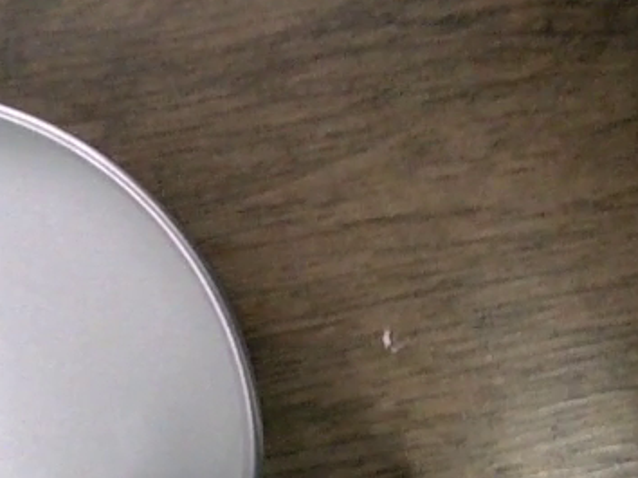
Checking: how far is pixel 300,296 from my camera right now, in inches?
3.6 in.
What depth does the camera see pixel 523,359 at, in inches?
3.6 in.
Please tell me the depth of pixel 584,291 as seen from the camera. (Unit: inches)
3.6 in.
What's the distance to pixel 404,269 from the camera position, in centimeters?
9.1 cm.
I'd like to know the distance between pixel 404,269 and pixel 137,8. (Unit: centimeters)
4.7 cm.
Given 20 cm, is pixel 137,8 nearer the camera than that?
Yes.
